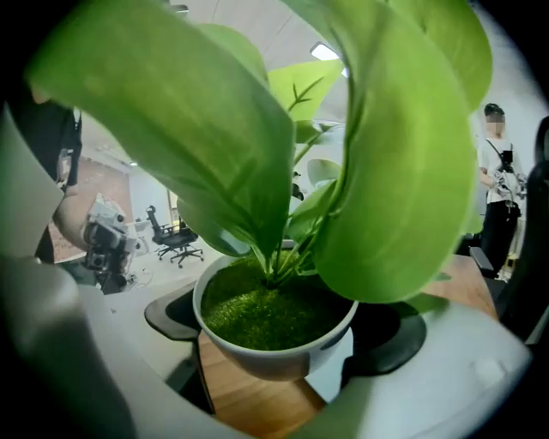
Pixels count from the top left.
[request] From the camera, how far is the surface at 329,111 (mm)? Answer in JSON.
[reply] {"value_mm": 2272}
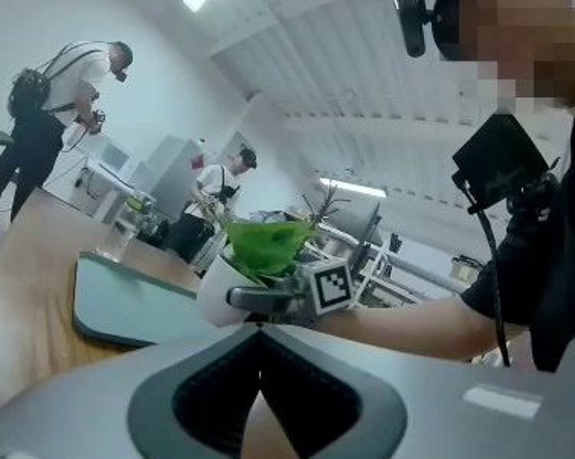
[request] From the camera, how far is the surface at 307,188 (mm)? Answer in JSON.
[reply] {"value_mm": 4433}
